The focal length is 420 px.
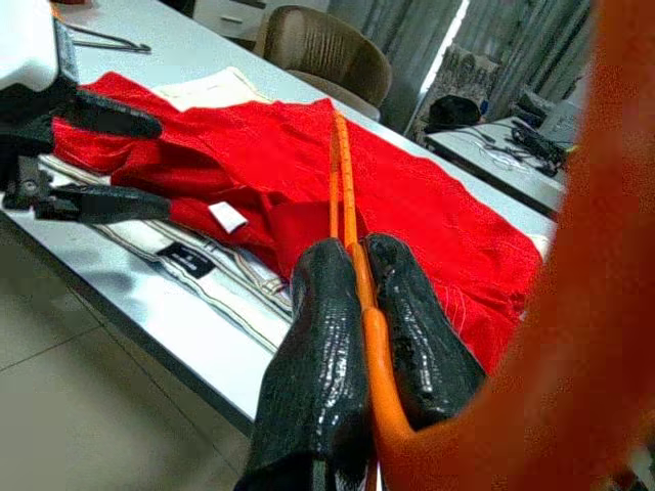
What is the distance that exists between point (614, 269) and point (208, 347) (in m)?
0.223

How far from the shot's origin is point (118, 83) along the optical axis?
1.546ft

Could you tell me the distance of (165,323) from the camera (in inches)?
9.72

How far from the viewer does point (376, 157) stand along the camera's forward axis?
0.616m

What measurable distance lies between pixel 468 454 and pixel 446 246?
16.07 inches

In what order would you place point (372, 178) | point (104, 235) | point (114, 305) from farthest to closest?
point (372, 178) → point (104, 235) → point (114, 305)

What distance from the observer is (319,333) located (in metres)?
0.062

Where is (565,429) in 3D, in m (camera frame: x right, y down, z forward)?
(0.036, 0.028, 0.062)

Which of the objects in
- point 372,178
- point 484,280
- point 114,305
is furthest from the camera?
point 372,178

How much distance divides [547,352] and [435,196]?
0.499 meters

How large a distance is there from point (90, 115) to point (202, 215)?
0.092 meters

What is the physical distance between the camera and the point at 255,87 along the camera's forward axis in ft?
2.320

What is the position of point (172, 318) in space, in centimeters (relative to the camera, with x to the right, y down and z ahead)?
(-9.3, 4.7, 25.2)

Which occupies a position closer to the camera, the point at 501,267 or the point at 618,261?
the point at 618,261

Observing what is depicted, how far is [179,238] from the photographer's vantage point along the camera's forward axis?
0.995 ft

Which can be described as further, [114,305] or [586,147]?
[114,305]

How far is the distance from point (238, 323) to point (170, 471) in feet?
2.437

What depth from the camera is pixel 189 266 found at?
11.20 inches

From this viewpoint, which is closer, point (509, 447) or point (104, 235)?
point (509, 447)

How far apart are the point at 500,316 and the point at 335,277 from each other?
0.306 meters

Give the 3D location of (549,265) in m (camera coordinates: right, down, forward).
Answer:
(0.038, 0.004, 0.070)

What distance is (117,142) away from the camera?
0.335 metres

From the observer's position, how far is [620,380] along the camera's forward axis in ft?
0.198
